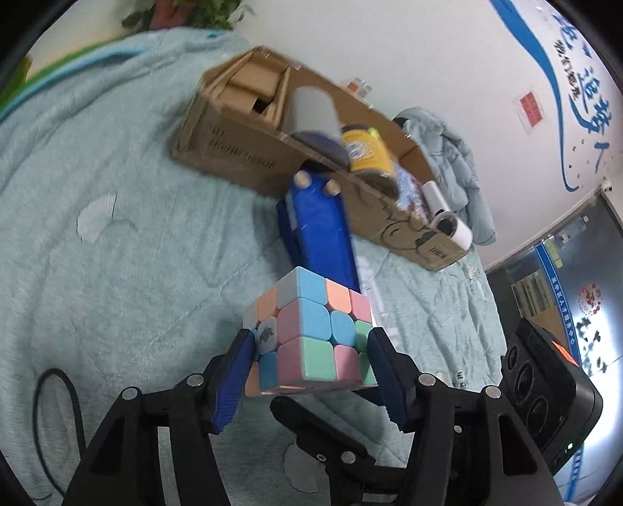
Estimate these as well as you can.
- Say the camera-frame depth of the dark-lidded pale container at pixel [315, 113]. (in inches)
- 8.9 in
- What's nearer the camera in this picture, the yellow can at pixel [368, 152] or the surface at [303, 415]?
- The surface at [303, 415]
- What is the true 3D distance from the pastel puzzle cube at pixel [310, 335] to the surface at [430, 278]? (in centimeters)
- 32.4 cm
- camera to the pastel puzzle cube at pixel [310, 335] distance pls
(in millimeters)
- 99 mm
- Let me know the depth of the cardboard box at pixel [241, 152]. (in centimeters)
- 20.0 cm
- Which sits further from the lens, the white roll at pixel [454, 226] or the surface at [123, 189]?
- The white roll at pixel [454, 226]
